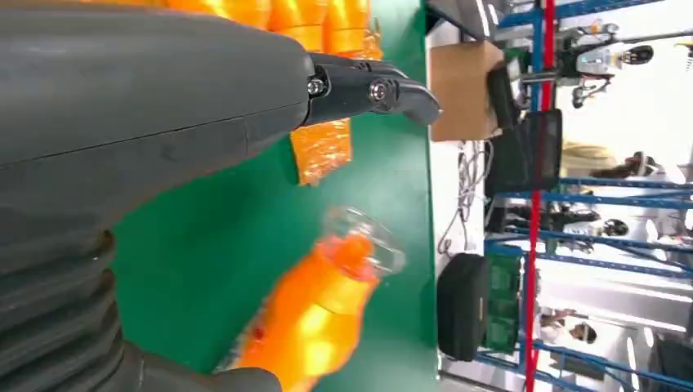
Compare the spot at pixel (226, 358) with the spot at pixel (514, 80): which one is closer to the camera? -> The nearer one is the spot at pixel (226, 358).
what's the real distance the spot at pixel (514, 80) to the spot at pixel (226, 358) -> It's about 806 millimeters.
